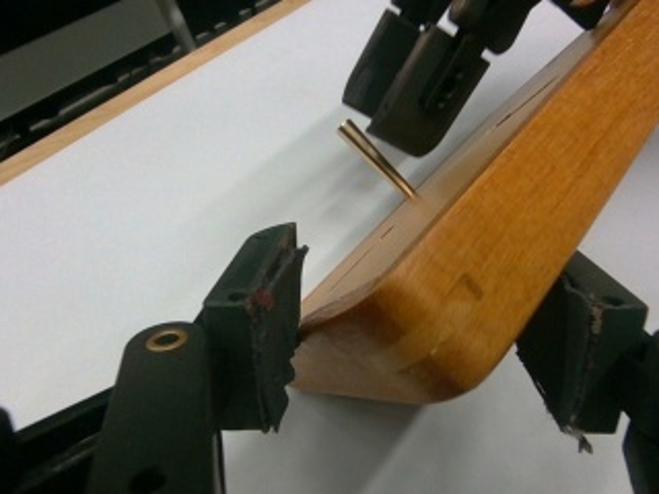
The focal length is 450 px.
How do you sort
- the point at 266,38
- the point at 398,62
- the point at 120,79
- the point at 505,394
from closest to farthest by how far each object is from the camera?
1. the point at 505,394
2. the point at 398,62
3. the point at 266,38
4. the point at 120,79

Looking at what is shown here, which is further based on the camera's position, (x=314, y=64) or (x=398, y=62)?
(x=314, y=64)

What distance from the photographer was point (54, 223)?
0.926ft

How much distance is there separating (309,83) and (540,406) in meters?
0.267

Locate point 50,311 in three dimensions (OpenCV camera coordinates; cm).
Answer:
(-13.6, 3.2, 22.8)

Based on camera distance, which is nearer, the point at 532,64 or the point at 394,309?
the point at 394,309

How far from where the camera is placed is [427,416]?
14.7 centimetres

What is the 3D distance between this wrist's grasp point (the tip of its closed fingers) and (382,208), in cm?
11.1

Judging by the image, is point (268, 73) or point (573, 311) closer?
point (573, 311)

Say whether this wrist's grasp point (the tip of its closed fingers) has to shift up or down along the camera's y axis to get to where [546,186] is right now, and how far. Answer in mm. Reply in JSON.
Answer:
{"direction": "up", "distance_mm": 18}

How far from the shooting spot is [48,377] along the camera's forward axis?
0.200m

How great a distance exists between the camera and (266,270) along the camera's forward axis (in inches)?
3.29

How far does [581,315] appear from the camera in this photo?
0.230 ft

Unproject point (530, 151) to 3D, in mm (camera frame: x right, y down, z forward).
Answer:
(34, -16, 74)

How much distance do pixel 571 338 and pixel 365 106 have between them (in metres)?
0.138

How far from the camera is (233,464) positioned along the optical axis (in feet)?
0.503

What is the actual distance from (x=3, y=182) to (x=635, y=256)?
0.436 m

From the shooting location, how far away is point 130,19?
1567 mm

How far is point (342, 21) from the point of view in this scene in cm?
39.4

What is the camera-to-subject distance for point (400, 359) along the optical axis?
6.7cm

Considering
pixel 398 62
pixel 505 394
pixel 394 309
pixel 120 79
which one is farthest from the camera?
pixel 120 79

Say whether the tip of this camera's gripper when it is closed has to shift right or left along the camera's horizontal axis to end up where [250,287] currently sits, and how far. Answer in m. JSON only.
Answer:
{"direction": "left", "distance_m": 0.032}

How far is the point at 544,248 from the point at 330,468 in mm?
108

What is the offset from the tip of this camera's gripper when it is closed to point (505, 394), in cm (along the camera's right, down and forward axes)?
(4.1, 4.2, 3.3)

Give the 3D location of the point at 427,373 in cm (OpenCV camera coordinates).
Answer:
(1.5, 1.9, 6.5)

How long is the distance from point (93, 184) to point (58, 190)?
0.026 m
